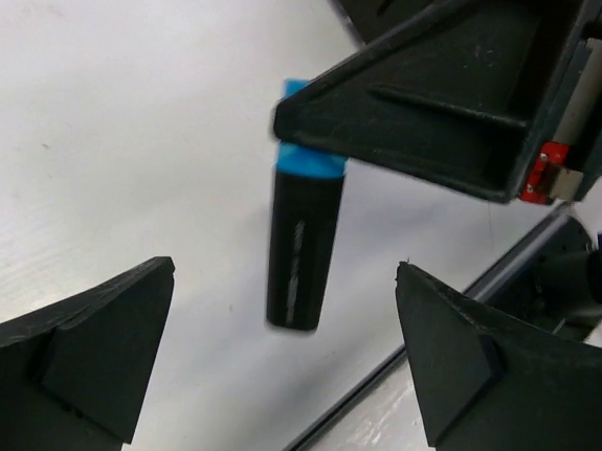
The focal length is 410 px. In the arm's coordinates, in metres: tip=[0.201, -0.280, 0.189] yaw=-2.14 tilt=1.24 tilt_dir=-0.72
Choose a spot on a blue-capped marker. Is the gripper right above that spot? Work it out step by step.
Blue-capped marker: at (309, 174)
Where the gripper would land: (262, 280)
Error right in the picture ≈ 0.002 m
Error up in the picture ≈ 0.031 m
Picture right, in the arm's axes = (cos(yaw), sin(yaw)) = (cos(-2.14), sin(-2.14)) = (-0.539, -0.842)
Picture up, in the arm's axes = (-sin(yaw), cos(yaw)) = (0.842, -0.539)
Move = error right × picture right + error up × picture up = 0.002 × (-0.539, -0.842) + 0.031 × (0.842, -0.539) = (0.025, -0.018) m
New position = tip + move = (0.201, -0.280) + (0.025, -0.018) = (0.226, -0.298) m
Distance to move = √(0.025² + (-0.018)²) = 0.031 m
Lined up (within 0.02 m)? 0.031 ≥ 0.02, so no
